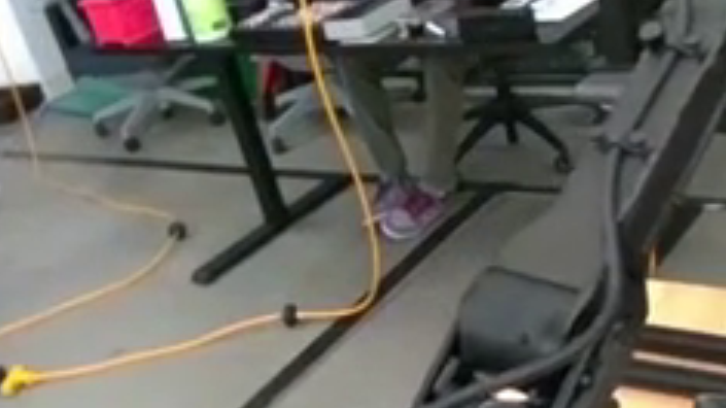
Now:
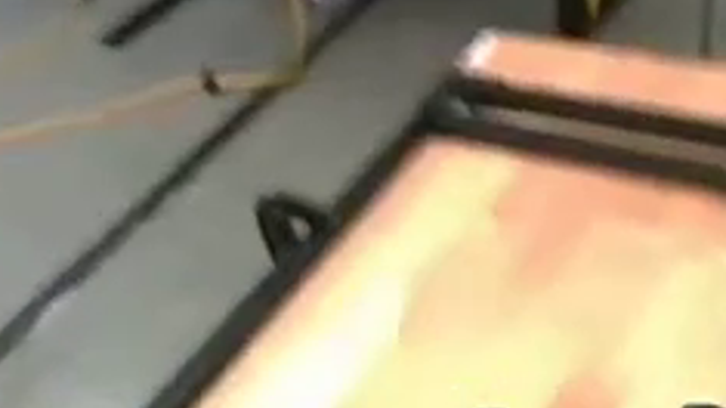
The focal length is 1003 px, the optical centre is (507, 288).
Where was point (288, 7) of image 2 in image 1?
[366, 245]
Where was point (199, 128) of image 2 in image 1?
[279, 357]
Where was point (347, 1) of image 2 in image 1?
[421, 238]
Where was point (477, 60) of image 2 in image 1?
hidden
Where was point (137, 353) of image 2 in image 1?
out of view
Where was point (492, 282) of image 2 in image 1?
out of view
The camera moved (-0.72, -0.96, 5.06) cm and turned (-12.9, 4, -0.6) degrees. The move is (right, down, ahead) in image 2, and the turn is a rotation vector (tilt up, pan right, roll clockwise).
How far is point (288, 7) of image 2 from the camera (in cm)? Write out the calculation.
In image 1: (366, 245)
Lens distortion: small
With the camera's turn undone = (366, 245) rotated by (12.9, -4, 0.6) degrees = (289, 8)
Disparity in x = 289 − 288 = 1 px, too small to triangulate
Estimated depth ≈ 308.6 cm
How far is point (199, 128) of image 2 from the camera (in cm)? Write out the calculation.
In image 1: (279, 357)
Lens distortion: small
With the camera's turn undone = (279, 357) rotated by (12.9, -4, 0.6) degrees = (201, 126)
Disparity in x = 201 − 199 = 2 px, too small to triangulate
Estimated depth ≈ 265.7 cm
